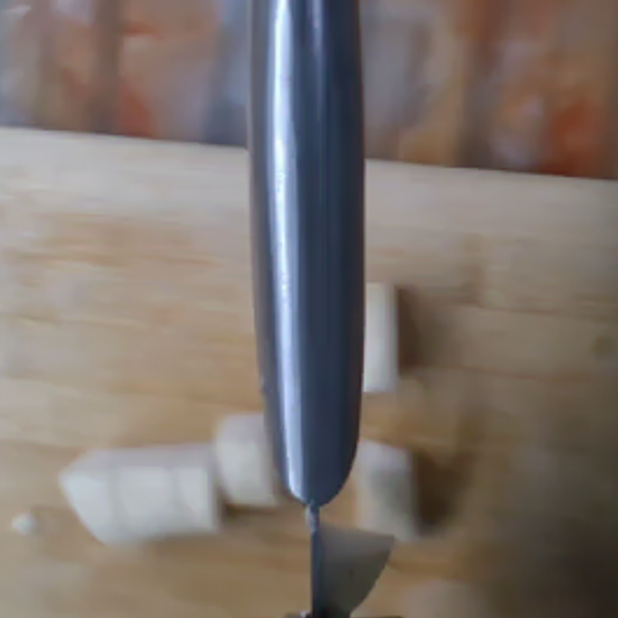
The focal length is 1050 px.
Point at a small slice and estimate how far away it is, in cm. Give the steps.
Location: (138, 490)
Endpoints: (70, 502), (214, 486)
Size in pixels = sqrt((214 - 70)^2 + (502 - 486)^2) = 145 px
True size: about 4.3 cm
Depth = focal length * true size / size in pixels = 1050 * 4.3 / 145 = 31.1 cm
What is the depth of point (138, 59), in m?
0.334
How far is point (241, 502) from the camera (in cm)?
30.7
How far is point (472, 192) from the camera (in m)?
0.303
